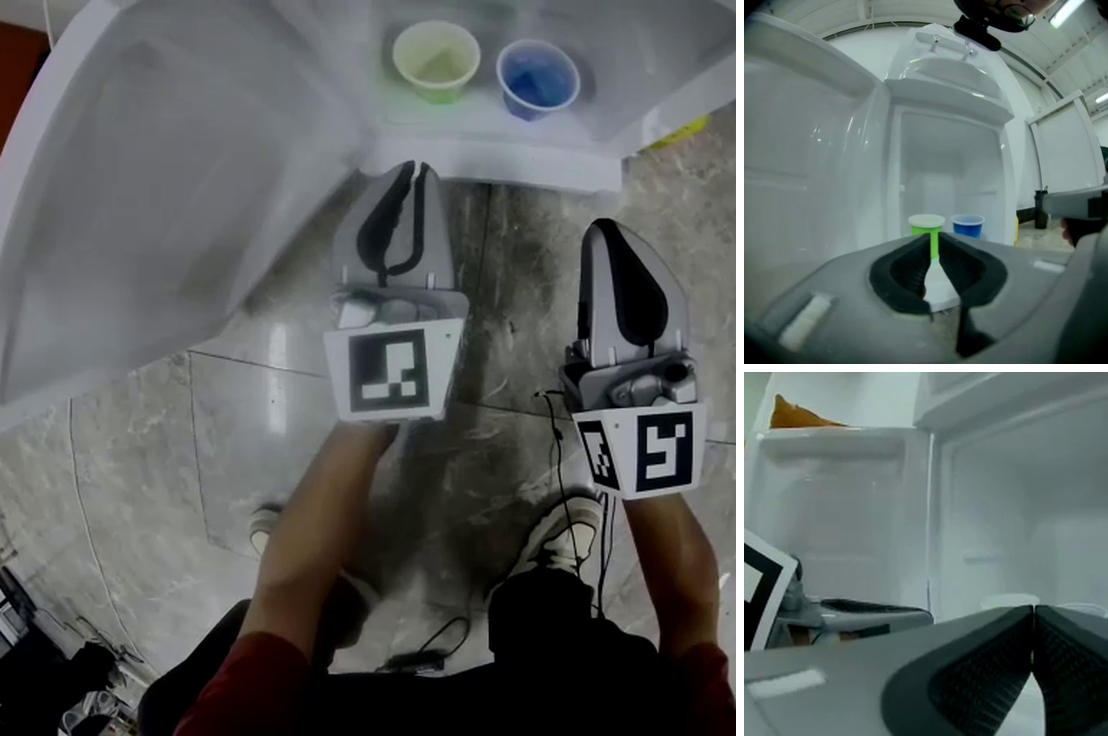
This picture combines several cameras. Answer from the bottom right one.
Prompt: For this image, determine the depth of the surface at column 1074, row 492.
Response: 28.8 cm

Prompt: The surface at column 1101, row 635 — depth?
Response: 6.4 cm

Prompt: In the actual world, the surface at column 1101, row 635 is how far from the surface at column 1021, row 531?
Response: 32.0 cm

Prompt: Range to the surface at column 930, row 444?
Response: 30.5 cm

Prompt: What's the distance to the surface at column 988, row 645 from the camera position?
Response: 7.8 cm

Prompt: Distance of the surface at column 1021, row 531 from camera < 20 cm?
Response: no

